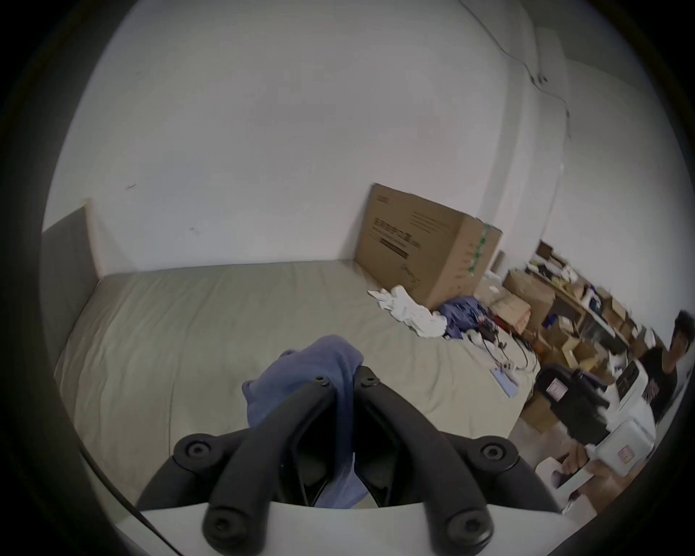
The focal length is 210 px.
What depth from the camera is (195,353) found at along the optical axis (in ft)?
1.465

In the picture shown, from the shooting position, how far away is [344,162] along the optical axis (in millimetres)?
947

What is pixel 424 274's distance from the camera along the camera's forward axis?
0.851m

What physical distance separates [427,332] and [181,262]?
3.778 ft

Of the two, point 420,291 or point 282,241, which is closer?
point 420,291

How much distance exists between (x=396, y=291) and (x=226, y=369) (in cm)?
73.3

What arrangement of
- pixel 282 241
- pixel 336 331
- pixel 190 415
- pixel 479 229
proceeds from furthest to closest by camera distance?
pixel 282 241 > pixel 479 229 > pixel 336 331 > pixel 190 415

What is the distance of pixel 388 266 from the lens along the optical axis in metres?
1.036

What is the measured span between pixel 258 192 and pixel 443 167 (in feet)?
4.116

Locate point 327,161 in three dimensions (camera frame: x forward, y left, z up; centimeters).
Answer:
(90.2, 10.0, 57.2)

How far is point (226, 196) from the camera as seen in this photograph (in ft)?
2.488

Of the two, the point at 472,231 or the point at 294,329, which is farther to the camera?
the point at 472,231

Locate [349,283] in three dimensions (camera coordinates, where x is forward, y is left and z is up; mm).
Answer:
(1009, -10, -24)

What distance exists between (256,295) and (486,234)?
1.047m

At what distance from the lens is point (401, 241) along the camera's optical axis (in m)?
0.951

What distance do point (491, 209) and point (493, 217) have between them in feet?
0.294

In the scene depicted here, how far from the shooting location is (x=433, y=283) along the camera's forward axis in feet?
2.678

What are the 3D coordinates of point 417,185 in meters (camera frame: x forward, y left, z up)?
(1.246, -0.469, 0.628)

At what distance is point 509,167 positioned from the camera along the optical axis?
1.519m

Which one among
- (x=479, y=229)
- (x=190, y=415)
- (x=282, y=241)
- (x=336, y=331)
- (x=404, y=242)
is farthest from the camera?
(x=282, y=241)

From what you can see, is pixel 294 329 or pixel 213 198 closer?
pixel 294 329

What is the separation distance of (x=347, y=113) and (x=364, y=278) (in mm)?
866

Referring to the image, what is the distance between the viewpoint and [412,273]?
2.986 ft
